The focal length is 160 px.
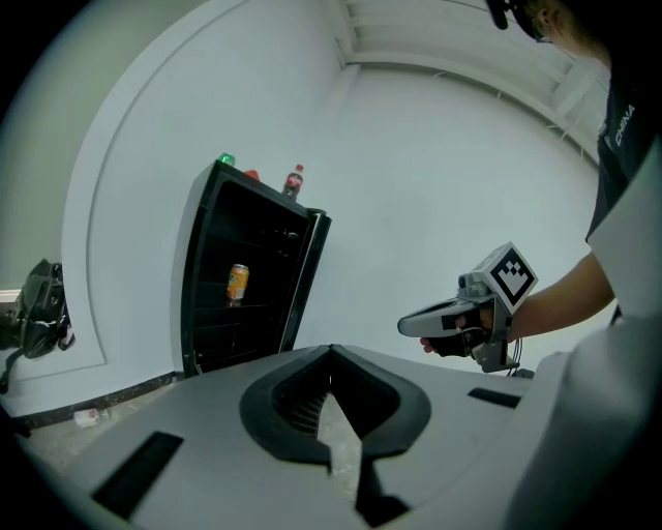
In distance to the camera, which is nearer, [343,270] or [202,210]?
[202,210]

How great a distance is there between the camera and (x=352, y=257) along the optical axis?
2.878 ft

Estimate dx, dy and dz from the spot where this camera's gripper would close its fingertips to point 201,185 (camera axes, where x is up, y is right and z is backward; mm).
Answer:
(248, -326, -180)

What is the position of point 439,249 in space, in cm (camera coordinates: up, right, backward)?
(7.8, 54.7, -70.3)

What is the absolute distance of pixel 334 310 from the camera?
0.91 metres

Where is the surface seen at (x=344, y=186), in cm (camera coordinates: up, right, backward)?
(48.5, 8.1, -90.1)

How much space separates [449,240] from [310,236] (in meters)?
0.69

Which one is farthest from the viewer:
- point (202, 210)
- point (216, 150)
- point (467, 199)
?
point (467, 199)

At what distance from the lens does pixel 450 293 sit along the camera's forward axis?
673 mm

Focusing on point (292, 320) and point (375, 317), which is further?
point (375, 317)

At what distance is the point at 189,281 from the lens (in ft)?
0.98

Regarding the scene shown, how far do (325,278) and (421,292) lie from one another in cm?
54.1

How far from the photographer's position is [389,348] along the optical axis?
774 millimetres

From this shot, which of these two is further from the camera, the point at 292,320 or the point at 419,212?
the point at 419,212

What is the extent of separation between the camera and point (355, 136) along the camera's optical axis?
0.88 meters

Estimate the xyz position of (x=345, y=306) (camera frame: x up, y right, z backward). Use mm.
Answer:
(-241, 83, -884)

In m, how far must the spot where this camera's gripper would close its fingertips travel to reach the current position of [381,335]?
0.81

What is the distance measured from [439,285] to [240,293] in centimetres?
89.0

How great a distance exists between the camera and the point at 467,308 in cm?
15.2

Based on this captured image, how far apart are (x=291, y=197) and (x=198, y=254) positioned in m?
0.37

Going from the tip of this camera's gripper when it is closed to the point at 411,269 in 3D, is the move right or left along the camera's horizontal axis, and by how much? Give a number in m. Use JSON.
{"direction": "right", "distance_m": 0.402}

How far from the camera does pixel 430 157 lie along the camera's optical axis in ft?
2.32

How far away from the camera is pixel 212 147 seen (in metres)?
0.46

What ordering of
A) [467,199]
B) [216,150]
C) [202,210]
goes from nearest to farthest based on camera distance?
1. [202,210]
2. [216,150]
3. [467,199]

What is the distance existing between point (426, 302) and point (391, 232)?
412 millimetres

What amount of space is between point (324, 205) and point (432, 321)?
3.000 ft

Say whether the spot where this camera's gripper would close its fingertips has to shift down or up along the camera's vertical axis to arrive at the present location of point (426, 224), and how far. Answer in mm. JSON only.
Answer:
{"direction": "up", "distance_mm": 269}
